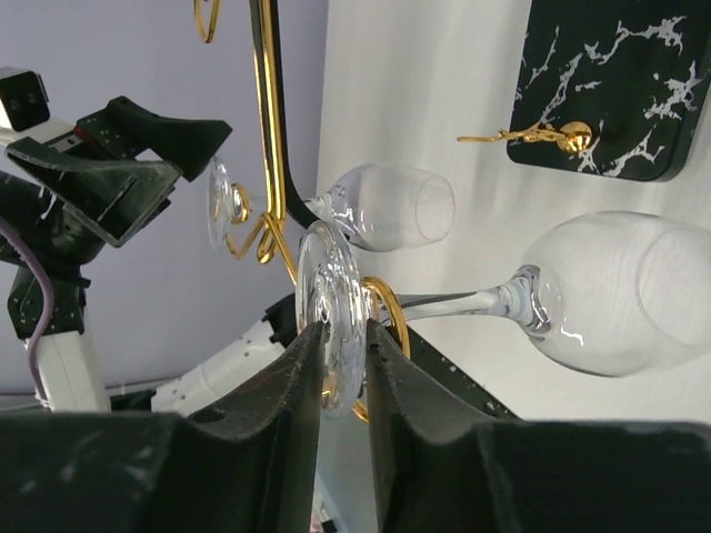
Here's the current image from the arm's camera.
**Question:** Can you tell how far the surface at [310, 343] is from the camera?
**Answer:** 4.6 in.

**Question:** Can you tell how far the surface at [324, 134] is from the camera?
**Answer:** 30.5 in.

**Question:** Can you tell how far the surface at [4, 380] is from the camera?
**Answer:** 29.9 in.

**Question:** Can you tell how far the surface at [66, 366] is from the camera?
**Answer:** 18.4 in.

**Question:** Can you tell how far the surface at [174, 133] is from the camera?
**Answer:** 15.7 in.

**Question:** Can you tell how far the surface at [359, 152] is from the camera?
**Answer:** 26.2 in.

